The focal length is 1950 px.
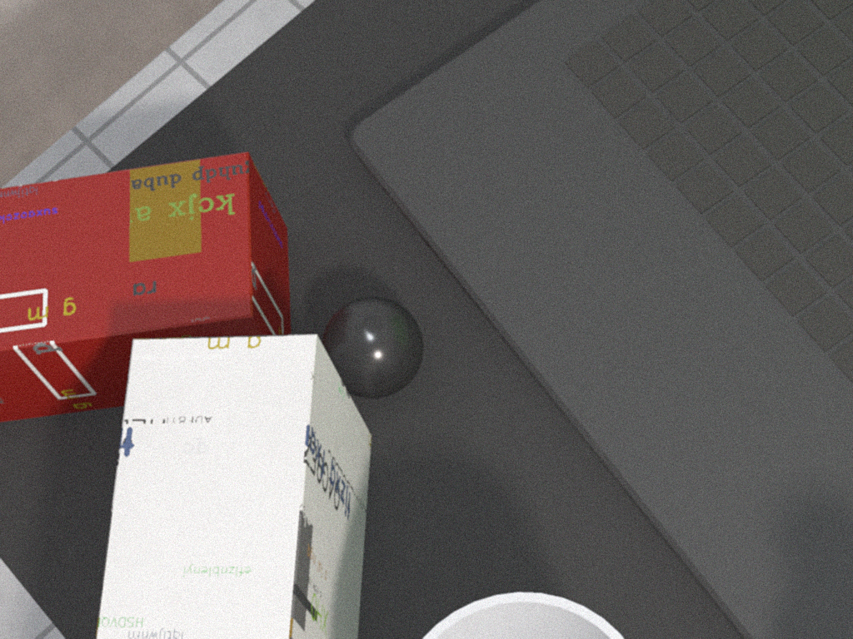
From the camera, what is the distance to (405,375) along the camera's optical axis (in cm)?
74.9

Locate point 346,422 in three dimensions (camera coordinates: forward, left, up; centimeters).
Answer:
(72.1, 3.0, -3.8)

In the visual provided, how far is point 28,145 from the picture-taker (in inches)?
47.71

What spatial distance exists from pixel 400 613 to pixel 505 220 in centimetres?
16.4

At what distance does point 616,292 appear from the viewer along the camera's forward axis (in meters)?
0.76

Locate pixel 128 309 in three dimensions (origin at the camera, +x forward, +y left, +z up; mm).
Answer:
(733, 112, 4)

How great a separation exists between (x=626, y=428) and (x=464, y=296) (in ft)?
0.30

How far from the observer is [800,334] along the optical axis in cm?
74.0

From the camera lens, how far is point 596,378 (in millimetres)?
746

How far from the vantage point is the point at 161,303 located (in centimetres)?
73.2

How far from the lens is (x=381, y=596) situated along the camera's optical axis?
0.74 m

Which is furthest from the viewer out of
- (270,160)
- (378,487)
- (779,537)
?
(270,160)

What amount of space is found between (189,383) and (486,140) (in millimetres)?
188

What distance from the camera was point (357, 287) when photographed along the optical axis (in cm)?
79.5

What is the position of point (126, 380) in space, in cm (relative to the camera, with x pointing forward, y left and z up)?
(76.7, 11.8, -2.4)

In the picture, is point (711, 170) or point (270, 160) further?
point (270, 160)

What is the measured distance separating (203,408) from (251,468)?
1.15 inches

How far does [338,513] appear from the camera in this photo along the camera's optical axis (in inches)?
27.75

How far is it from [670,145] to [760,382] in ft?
0.36

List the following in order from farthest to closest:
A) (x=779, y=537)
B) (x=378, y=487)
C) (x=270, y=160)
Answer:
(x=270, y=160) → (x=378, y=487) → (x=779, y=537)

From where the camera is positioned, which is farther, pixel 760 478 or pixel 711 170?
pixel 711 170

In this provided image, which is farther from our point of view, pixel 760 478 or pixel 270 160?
pixel 270 160

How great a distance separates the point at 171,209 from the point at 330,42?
13.9 cm
